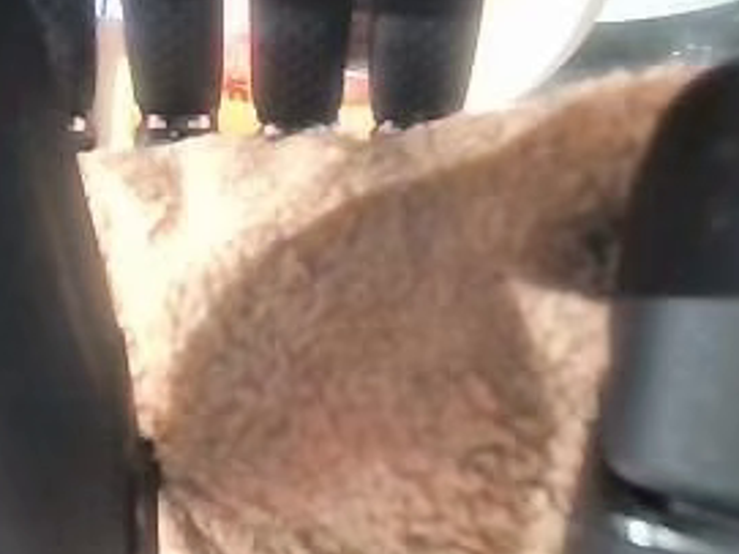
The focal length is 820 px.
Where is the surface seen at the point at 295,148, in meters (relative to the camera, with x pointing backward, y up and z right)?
(-0.105, 0.017, -0.009)

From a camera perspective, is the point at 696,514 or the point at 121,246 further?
the point at 121,246

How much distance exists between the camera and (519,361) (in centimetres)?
9.0

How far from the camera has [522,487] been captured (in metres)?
0.09

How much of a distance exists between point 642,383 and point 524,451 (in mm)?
22

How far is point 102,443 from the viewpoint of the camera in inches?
2.91

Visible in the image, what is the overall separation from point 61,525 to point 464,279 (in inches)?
1.86

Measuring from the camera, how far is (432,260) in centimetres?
9.3

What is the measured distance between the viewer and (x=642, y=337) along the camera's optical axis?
0.234ft

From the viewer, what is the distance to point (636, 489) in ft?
0.23

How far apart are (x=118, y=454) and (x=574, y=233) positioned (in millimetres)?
50

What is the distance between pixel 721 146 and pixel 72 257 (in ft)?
0.18

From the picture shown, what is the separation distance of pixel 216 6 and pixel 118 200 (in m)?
0.04

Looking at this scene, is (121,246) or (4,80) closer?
(4,80)

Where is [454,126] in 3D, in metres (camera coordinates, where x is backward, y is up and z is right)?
(-0.099, 0.018, 0.010)

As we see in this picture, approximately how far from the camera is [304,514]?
93 millimetres

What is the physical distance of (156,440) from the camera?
0.09 m

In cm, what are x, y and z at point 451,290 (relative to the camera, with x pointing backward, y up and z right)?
(-9.2, -0.1, 0.9)

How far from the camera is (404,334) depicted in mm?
93

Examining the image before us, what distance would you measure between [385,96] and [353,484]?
0.07 meters
